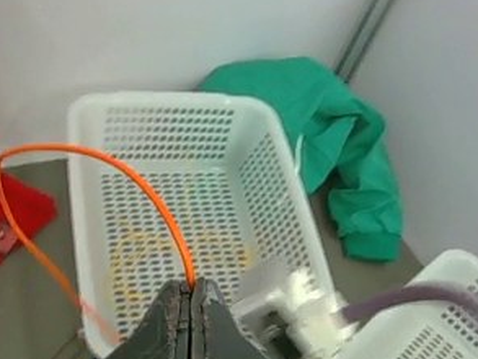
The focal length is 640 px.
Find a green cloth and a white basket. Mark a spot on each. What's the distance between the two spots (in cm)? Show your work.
Green cloth: pixel (340, 128), depth ≈ 88.0 cm
White basket: pixel (214, 155), depth ≈ 87.2 cm
Offset in the image plane ≈ 17.8 cm
Depth offset = 88.0 - 87.2 = 0.8 cm
Total distance = sqrt(offset in the image plane^2 + depth offset^2) = sqrt(17.8^2 + 0.8^2) = 17.8 cm
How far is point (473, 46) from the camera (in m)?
0.84
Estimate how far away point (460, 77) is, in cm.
86.9
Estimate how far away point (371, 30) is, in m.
0.98
